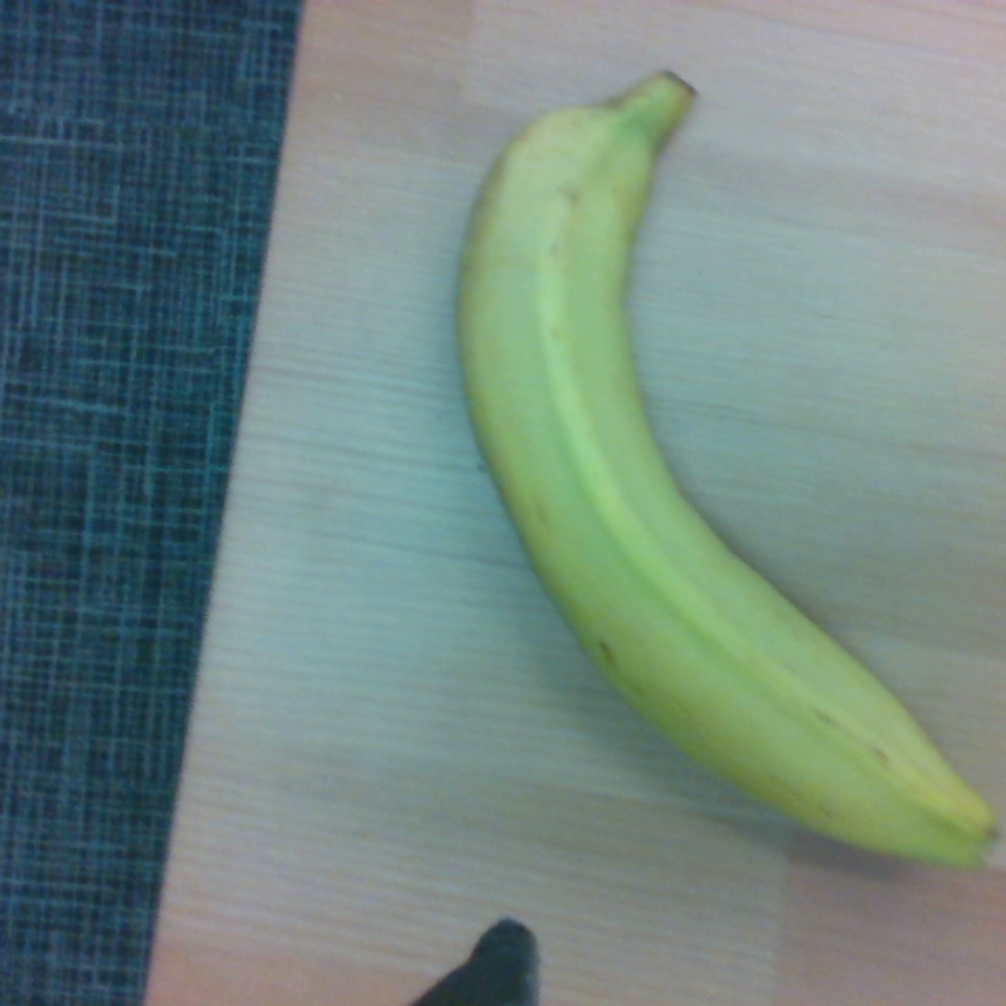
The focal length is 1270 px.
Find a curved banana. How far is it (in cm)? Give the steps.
Position in the image: (648, 545)
Endpoints: (528, 128), (819, 831)
Size in the image = √((819 − 528)² + (831 − 128)²) = 761 px
Real size ≈ 15.3 cm
Distance from the camera = focal length × real size ÷ size in the image = 1270 × 15.3 ÷ 761 = 25.5 cm
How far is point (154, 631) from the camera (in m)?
0.721
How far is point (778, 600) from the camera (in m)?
0.256
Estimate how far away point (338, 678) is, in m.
0.273
